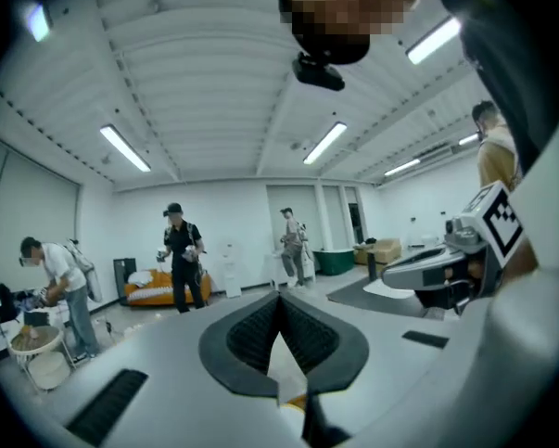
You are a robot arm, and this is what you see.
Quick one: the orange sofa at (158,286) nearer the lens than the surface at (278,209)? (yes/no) yes
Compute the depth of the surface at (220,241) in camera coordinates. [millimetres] Roughly 2977 millimetres from the viewpoint.
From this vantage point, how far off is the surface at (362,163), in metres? 3.52 metres, roughly.
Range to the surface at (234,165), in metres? Somewhere near 3.01 metres.
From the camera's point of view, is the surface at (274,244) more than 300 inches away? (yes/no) no
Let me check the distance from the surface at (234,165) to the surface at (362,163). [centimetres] Approximately 345 centimetres.
